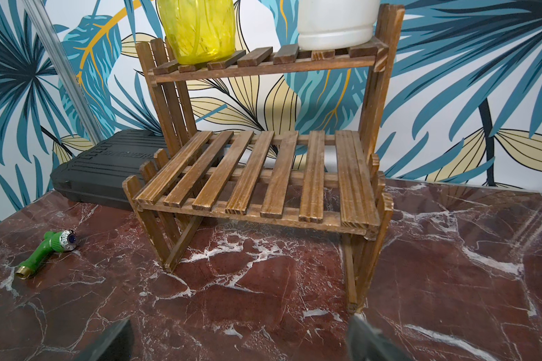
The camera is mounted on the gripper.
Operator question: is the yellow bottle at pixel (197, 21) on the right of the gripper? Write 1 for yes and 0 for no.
0

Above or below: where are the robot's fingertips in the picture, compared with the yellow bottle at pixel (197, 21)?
below

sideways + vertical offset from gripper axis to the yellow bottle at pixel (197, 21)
left: 5.0 cm; up: 14.2 cm

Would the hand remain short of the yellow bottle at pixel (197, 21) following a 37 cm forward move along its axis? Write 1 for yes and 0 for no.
0

